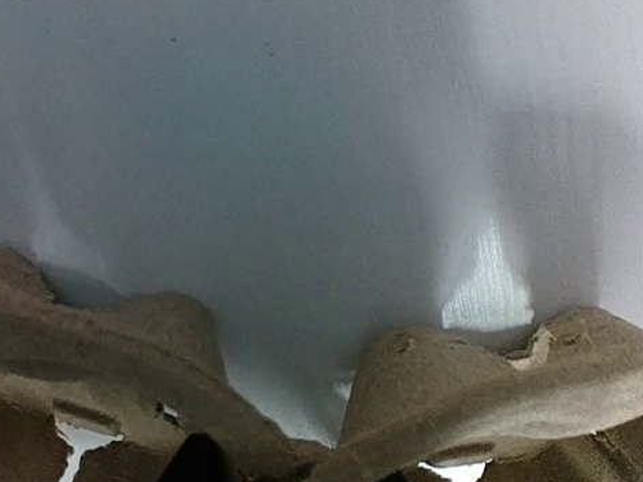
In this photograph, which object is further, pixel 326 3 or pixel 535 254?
pixel 535 254

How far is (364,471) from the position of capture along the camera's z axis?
0.067m

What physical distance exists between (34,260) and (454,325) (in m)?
0.095

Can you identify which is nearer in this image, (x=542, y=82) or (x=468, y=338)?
(x=542, y=82)

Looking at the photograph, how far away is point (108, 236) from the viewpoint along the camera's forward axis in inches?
3.51

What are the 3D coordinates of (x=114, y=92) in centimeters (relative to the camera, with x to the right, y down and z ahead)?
(-3.7, -2.7, 7.6)

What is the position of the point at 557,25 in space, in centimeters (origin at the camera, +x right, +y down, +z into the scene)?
(4.4, -3.8, 7.2)

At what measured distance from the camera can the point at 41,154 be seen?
0.265ft

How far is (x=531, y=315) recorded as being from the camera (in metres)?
0.101

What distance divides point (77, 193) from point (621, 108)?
111 millimetres

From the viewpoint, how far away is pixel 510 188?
0.087 m

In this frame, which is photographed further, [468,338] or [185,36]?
[468,338]

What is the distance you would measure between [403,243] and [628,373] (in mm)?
50

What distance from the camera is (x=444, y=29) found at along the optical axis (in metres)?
0.073

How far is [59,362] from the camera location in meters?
0.066

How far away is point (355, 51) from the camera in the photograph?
75 mm

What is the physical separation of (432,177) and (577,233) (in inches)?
1.45

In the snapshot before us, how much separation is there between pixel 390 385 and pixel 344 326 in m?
0.020

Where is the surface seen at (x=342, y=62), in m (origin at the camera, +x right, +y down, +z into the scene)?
(0.004, -0.030, 0.076)

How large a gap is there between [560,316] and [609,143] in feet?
0.135

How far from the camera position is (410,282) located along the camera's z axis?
3.77 inches
